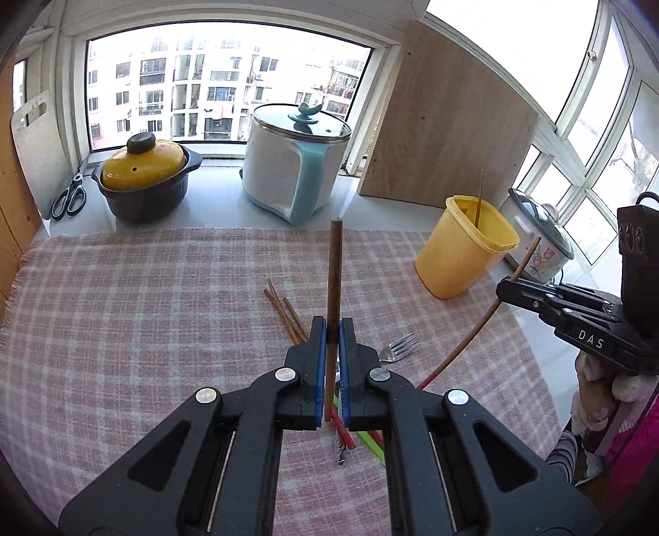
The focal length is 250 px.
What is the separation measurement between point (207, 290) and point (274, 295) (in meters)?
0.08

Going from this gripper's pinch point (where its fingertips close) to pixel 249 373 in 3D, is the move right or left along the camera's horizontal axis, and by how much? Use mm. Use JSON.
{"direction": "left", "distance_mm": 85}

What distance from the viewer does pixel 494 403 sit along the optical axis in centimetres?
27.9

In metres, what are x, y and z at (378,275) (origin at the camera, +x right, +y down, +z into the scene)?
(0.074, 0.023, 0.388)

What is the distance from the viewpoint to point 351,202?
51.5cm

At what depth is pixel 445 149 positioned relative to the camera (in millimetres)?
515

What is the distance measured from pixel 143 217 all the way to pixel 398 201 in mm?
528

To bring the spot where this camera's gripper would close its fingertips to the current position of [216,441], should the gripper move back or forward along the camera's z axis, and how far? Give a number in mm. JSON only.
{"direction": "back", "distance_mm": 77}

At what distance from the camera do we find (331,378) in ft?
0.41

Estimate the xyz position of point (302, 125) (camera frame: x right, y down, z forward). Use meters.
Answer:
(-0.042, -0.204, 0.344)

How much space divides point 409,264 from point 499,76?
542mm

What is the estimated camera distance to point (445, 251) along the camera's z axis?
13.87 inches

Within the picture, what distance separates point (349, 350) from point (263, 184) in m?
0.34

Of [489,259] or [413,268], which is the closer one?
[489,259]

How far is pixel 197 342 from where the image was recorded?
240 mm

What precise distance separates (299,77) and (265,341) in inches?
19.97

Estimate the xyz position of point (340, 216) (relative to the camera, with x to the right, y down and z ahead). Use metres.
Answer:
(0.018, -0.082, 0.468)

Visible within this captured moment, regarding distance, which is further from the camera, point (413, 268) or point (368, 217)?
point (368, 217)

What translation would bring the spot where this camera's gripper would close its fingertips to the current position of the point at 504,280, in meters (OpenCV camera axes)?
(0.141, -0.019, 0.040)

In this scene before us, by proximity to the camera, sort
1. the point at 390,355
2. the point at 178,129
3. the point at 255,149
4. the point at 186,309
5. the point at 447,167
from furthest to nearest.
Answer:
the point at 447,167, the point at 178,129, the point at 255,149, the point at 390,355, the point at 186,309

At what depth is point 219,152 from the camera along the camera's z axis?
47.7 centimetres

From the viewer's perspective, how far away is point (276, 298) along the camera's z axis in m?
0.30

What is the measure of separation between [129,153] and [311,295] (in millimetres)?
347

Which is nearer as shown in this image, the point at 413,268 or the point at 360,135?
the point at 413,268

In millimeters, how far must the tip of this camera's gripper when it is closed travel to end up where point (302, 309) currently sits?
186

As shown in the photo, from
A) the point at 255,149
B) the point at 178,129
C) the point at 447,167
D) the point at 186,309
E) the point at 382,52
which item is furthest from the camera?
the point at 447,167

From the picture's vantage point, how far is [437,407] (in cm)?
6.4
